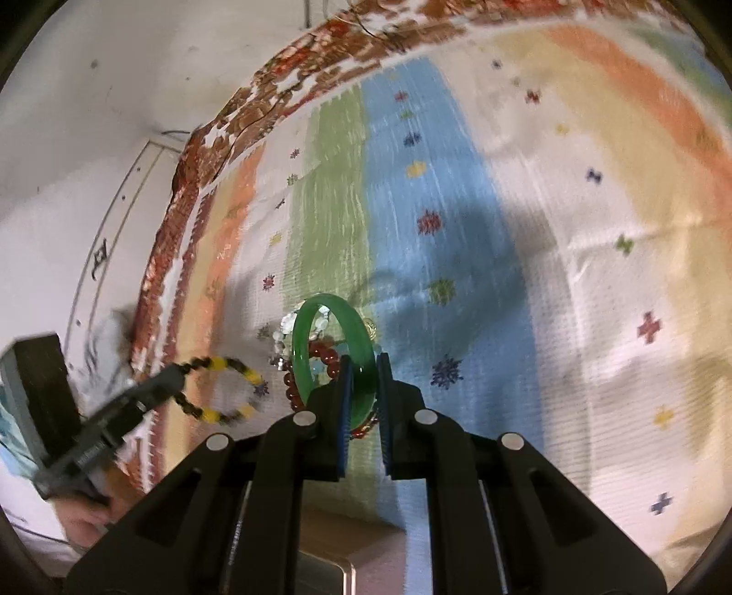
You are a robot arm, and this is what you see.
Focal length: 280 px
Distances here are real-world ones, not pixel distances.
Going straight from point (269, 357) to point (282, 82) covers 725 millimetres.
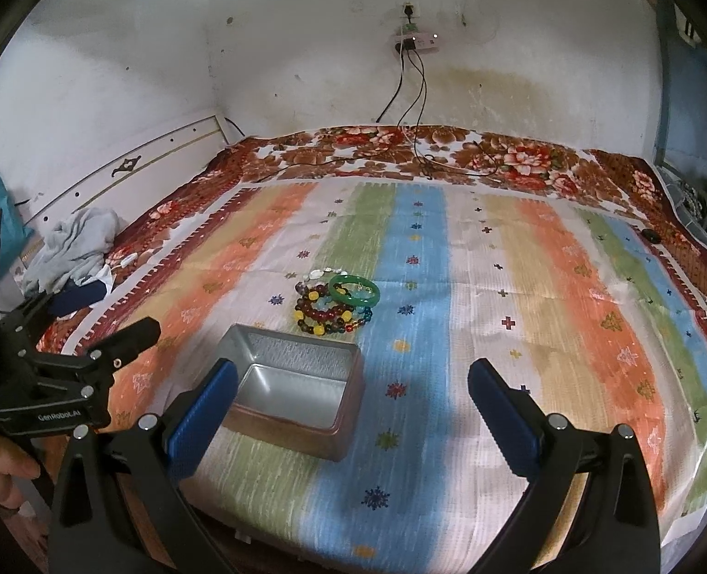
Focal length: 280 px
Going straight from point (261, 126) to point (536, 378) covers 1405 millimetres.
